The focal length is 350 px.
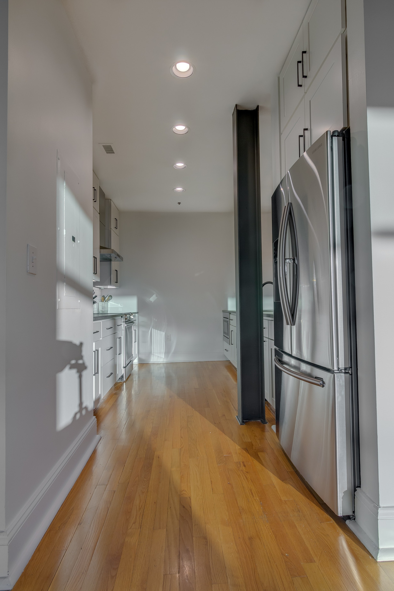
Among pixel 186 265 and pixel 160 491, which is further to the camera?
pixel 186 265

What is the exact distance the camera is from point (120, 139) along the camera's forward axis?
337cm

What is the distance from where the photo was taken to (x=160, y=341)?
233 inches

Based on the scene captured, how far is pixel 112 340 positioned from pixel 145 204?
272 centimetres

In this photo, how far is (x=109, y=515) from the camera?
5.03 feet

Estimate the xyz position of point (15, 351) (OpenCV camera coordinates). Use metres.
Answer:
(-0.65, 0.20, 1.24)

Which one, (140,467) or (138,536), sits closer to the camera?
(138,536)

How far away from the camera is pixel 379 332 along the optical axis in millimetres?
1314

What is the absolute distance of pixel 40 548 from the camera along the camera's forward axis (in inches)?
52.1

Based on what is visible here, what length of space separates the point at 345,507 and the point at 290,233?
1296 mm

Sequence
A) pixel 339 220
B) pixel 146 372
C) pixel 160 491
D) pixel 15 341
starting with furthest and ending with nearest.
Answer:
pixel 146 372 > pixel 160 491 > pixel 339 220 > pixel 15 341

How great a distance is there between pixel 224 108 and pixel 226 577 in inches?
121

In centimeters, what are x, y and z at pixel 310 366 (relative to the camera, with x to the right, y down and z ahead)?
(54, 34, 165)

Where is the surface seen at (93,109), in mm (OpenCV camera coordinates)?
(-864, -1553, 2893)

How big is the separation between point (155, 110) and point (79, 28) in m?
0.92

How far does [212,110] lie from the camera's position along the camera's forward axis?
292 centimetres

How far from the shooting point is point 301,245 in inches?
68.7

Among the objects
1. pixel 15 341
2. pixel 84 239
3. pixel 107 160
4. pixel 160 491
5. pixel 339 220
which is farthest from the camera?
pixel 107 160

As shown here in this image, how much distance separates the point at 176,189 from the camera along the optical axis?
4898mm

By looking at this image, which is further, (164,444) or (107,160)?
(107,160)

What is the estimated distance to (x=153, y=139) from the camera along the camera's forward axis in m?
3.40

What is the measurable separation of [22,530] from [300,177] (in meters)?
1.90

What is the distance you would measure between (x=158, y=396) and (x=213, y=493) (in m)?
1.99
